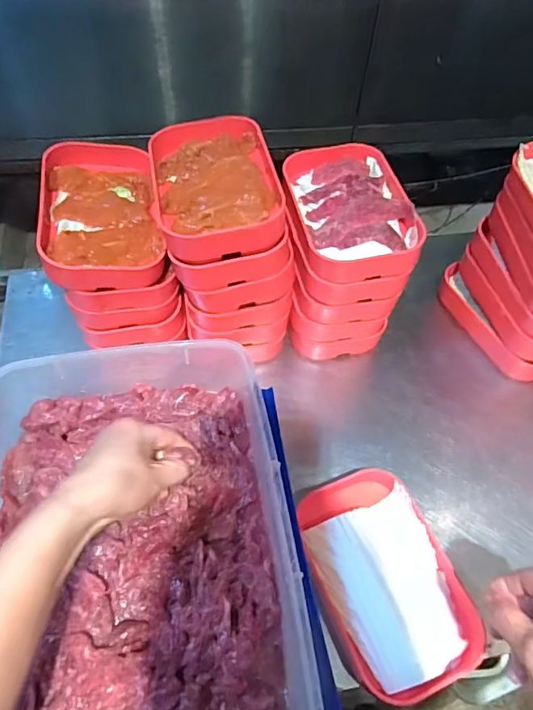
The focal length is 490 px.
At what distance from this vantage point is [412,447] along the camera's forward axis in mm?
574

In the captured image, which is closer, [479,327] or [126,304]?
[126,304]

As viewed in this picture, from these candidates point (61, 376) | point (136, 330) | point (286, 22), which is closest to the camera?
point (61, 376)

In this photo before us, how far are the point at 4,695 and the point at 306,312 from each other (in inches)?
16.89

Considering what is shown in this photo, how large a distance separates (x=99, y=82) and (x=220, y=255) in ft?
5.85

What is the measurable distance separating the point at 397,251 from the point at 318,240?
84mm

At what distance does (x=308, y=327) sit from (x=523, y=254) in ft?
0.84

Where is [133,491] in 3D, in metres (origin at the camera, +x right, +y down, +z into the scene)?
(-0.097, 0.100, 0.356)

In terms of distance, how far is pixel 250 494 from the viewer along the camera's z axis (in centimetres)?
45.9

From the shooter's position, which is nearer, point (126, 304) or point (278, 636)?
point (278, 636)

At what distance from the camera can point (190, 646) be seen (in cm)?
37.5

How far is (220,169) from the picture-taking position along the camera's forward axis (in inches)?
20.83

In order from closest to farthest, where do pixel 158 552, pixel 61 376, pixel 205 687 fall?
pixel 205 687
pixel 158 552
pixel 61 376

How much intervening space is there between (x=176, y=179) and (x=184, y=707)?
478mm

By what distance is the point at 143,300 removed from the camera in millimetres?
521

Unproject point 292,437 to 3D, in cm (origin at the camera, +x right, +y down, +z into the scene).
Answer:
(3.1, 9.7, 57.3)

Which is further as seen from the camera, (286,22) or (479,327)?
(286,22)

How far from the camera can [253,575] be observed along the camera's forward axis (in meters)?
0.42

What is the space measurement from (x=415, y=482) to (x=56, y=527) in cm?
38.8

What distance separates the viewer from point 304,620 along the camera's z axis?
35.3cm

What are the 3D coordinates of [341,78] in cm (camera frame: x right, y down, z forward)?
(18.2, -67.3, 118.9)

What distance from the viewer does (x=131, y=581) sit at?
41.3cm

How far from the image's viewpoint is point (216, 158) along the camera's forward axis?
0.54 meters
